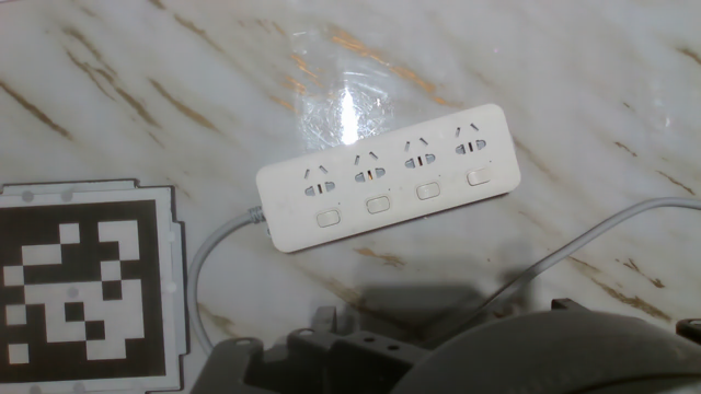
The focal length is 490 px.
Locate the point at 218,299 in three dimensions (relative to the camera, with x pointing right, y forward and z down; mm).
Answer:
(-120, 430, 87)

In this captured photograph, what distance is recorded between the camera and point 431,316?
0.430 metres

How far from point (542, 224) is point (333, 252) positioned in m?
0.183

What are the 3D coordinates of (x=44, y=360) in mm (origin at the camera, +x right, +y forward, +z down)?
(-270, 428, 139)

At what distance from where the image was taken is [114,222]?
1.395ft

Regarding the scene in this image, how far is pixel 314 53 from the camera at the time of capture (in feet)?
1.405

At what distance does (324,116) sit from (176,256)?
175 mm

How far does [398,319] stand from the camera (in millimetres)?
430

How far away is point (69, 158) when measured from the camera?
16.84 inches

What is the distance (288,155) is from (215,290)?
0.133m

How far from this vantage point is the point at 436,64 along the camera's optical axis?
428mm

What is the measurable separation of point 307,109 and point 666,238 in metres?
0.329

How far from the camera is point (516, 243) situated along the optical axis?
1.409 feet

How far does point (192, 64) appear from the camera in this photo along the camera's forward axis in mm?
427

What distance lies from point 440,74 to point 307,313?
0.778 ft

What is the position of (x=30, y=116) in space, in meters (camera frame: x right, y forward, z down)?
(-0.281, 0.427, -0.071)

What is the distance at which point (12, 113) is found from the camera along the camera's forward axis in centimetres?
42.7

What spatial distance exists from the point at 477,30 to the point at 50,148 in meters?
0.380
